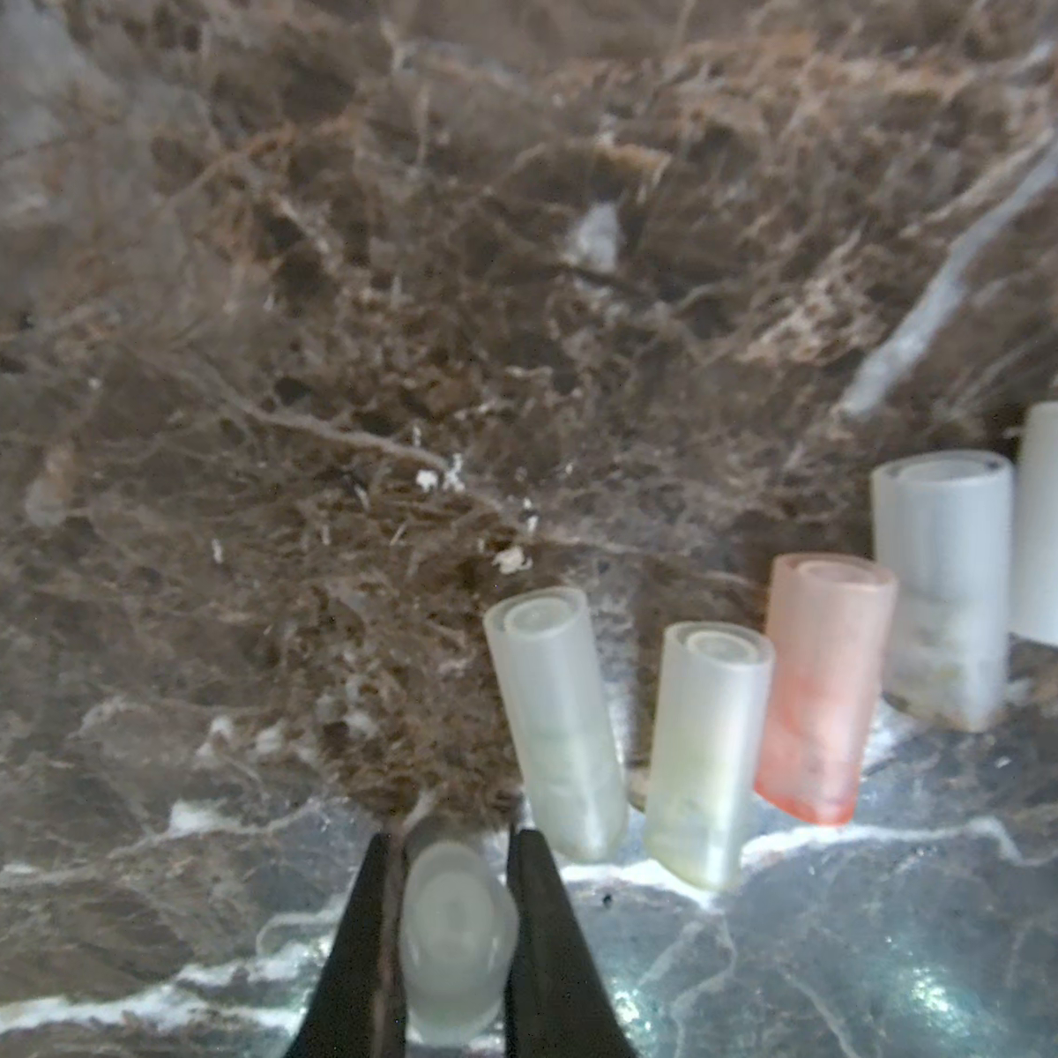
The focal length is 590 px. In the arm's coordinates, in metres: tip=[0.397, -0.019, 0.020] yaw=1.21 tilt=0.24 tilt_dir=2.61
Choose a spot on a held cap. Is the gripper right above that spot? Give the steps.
Held cap: pixel (454, 944)
Going straight down, the gripper lands at: (452, 827)
Gap right in the image ≈ -0.001 m
Gap up in the image ≈ 0.010 m, ignoring height (the point only appears below the landing spot because of the viewpoint)
Image right, in the arm's axes = (cos(yaw), sin(yaw)) = (cos(1.21), sin(1.21)) = (0.353, 0.936)
Image up, in the arm's axes = (-sin(yaw), cos(yaw)) = (-0.936, 0.353)
Move = gap right · image right + gap up · image up = -0.001 · (0.353, 0.936) + 0.010 · (-0.936, 0.353) = (-0.010, 0.003) m
New position = tip + move = (0.397, -0.019) + (-0.010, 0.003) = (0.387, -0.016) m
Distance to move = √((-0.010)² + 0.003²) = 0.010 m
Lined up (within 0.02 m)? 0.010 < 0.02, so yes
